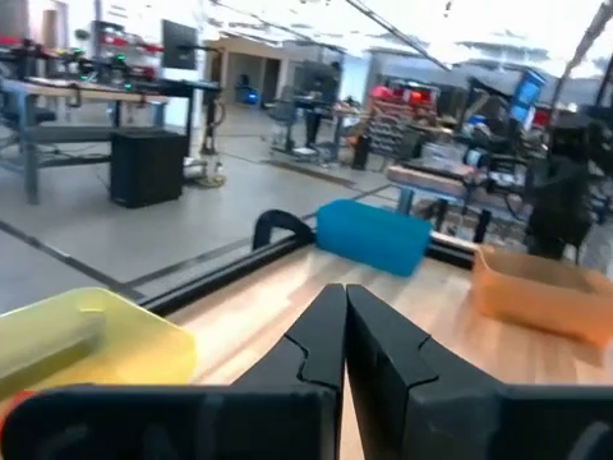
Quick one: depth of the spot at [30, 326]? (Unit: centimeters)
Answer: The depth is 30.2 cm.
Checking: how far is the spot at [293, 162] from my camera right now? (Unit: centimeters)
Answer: I'd estimate 568.9 cm.
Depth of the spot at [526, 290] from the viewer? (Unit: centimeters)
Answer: I'd say 52.9 cm.
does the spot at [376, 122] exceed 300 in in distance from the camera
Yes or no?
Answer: No
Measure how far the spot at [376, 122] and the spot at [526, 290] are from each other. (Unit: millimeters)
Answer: Close to 5044 mm.
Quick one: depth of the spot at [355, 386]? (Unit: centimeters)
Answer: It's roughly 8.8 cm from the lens.
